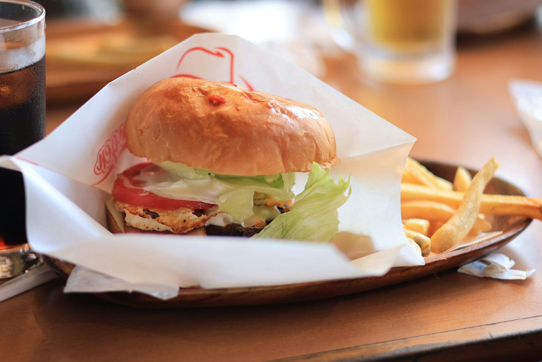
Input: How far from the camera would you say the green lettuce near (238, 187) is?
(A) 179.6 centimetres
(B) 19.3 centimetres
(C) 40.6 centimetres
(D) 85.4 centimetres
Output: (C) 40.6 centimetres
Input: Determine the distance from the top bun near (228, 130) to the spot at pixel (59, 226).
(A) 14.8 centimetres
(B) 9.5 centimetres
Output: (B) 9.5 centimetres
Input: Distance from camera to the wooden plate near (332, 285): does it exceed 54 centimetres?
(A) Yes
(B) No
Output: (B) No
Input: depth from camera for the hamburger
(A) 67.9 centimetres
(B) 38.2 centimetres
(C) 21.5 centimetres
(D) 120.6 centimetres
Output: (B) 38.2 centimetres
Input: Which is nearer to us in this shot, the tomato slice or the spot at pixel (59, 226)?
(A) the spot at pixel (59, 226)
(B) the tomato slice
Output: (A) the spot at pixel (59, 226)
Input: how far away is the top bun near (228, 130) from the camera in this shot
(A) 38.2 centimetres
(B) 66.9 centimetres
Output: (A) 38.2 centimetres
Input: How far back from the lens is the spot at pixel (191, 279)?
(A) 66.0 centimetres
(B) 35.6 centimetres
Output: (B) 35.6 centimetres
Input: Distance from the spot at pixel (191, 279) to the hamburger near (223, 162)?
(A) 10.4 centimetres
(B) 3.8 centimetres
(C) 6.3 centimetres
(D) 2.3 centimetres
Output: (C) 6.3 centimetres
